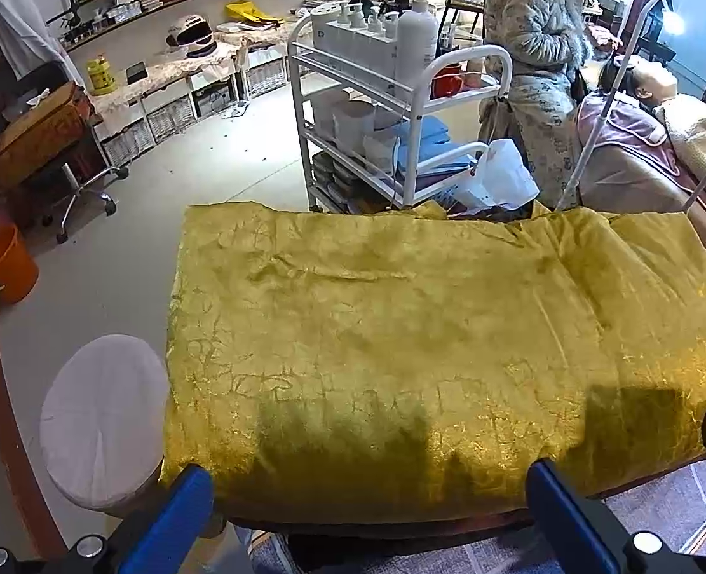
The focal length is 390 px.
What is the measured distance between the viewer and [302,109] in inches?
44.81

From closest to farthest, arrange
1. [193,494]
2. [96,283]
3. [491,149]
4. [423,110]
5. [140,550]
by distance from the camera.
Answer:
[140,550] < [193,494] < [423,110] < [491,149] < [96,283]

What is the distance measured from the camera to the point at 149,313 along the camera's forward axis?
1293 millimetres

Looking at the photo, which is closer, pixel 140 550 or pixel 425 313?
pixel 140 550

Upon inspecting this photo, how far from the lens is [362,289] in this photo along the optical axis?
0.904 ft

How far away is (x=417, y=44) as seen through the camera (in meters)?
0.663

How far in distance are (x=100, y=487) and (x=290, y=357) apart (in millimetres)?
530

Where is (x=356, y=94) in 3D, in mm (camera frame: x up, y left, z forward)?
(604, -4, 1110)

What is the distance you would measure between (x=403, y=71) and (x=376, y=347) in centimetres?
69.0

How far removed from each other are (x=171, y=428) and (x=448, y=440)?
0.543ft

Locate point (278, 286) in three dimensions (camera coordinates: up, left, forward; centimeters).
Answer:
(0.1, 5.2, 26.7)

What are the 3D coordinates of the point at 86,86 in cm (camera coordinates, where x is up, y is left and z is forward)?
(118.6, 145.7, 157.1)

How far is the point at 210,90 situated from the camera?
204.8 cm

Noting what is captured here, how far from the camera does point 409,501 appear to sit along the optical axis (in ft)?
0.655

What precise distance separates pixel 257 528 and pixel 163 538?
22.2 cm

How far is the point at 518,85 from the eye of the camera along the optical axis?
1.112 metres

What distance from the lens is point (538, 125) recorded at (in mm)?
1113

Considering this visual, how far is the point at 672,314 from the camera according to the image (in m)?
0.239

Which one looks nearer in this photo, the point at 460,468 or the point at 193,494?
the point at 193,494

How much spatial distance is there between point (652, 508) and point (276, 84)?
8.935 ft

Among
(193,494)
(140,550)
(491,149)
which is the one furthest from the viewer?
(491,149)

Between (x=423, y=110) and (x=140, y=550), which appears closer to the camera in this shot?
(x=140, y=550)

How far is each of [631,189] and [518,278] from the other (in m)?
0.867
